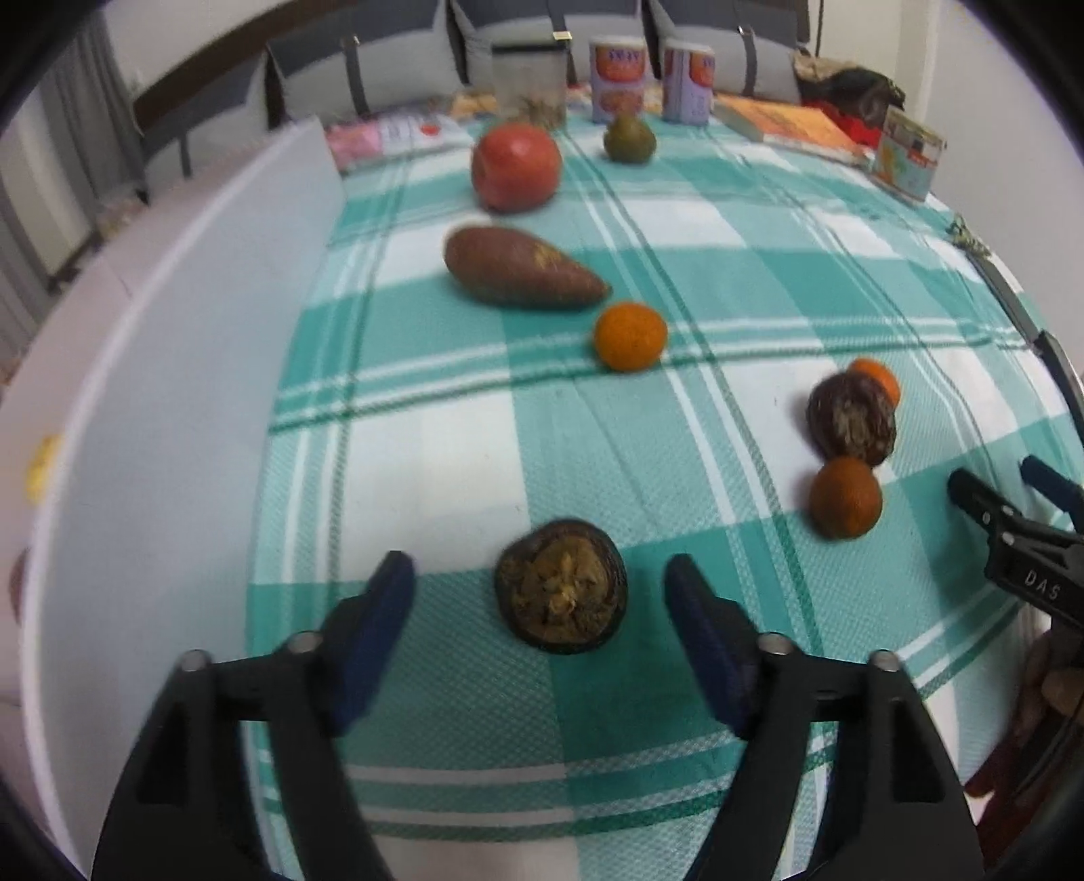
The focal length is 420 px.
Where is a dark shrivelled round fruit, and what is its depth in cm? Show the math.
Location: (561, 585)
Edges: (497, 602), (626, 573)
Span in the image = √((626 − 497)² + (602 − 573)²) = 132 px
True span ≈ 3.9 cm
Depth = focal length × true span ÷ span in the image = 420 × 3.9 ÷ 132 = 12.4 cm
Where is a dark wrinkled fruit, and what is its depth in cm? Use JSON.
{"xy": [849, 420], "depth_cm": 13.7}
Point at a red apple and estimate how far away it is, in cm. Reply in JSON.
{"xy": [516, 167], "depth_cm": 22.9}
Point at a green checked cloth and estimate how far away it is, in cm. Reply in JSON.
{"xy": [713, 272], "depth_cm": 21.8}
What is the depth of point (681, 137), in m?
0.36
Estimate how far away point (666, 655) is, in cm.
12.0
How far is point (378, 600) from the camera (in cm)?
9.1
